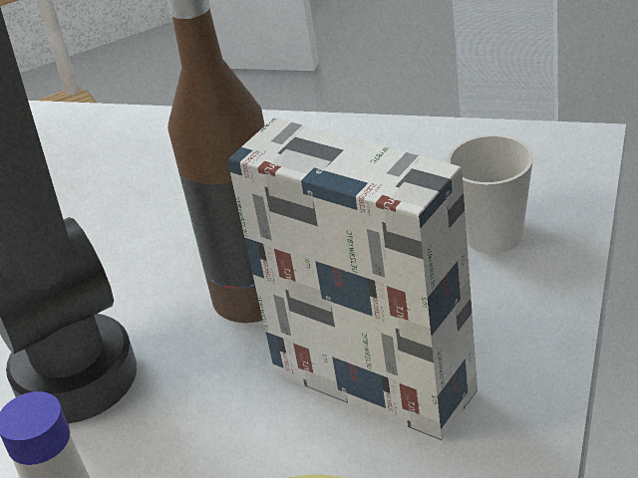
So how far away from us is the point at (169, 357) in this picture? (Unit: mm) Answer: 1005
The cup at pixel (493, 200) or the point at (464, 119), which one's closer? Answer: cup at pixel (493, 200)
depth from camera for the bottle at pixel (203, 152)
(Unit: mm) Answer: 913
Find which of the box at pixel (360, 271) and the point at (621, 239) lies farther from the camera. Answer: point at (621, 239)
